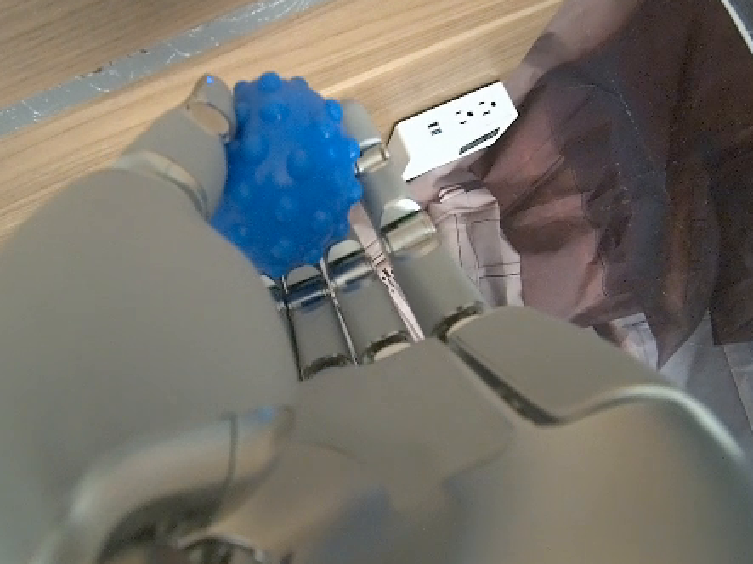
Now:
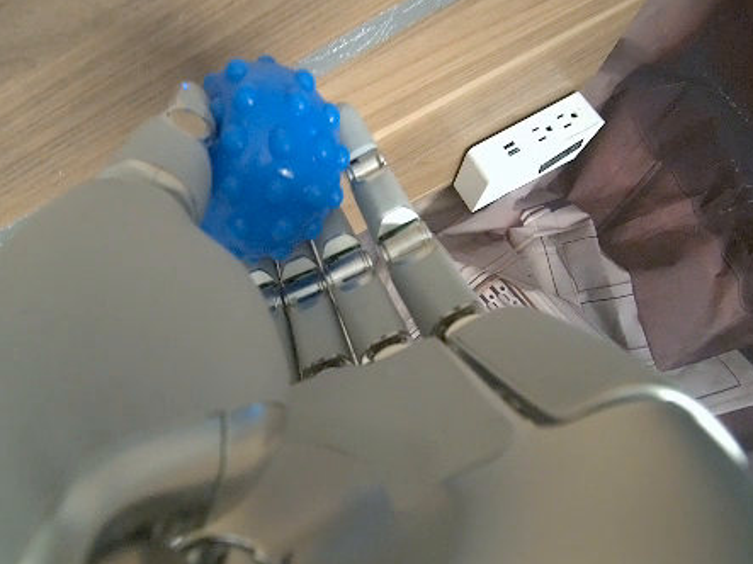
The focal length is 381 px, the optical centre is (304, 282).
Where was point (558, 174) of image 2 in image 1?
[479, 156]
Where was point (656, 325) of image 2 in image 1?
[534, 301]
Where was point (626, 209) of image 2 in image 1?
[530, 197]
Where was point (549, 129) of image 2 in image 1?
[470, 115]
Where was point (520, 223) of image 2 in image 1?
[438, 199]
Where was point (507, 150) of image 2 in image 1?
[430, 129]
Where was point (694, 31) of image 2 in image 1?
[609, 37]
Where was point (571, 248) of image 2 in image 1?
[478, 228]
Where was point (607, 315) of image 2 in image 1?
[498, 289]
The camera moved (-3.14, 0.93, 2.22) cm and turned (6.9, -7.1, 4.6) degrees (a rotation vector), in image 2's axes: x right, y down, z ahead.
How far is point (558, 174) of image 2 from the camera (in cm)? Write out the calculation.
In image 1: (479, 156)
Lens distortion: small, but non-square pixels can throw off triangulation
Depth ≈ 48.9 cm
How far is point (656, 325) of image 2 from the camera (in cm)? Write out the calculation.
In image 1: (534, 301)
Lens distortion: small
Without the rotation = (534, 301) rotated by (-6.9, 7.1, -4.6) degrees = (610, 329)
Parallax in x = 610 − 656 = -46 px
Pixels from centre = 610 − 304 = 306 px
Depth = (focal length × move right − pixels from centre × move ahead) ÷ parallax = (381 × (-3.14) − 306 × 2.22) ÷ (-46) = (-1196.34 − 679.32) ÷ (-46) = -1875.66 ÷ (-46) = 40.8 cm
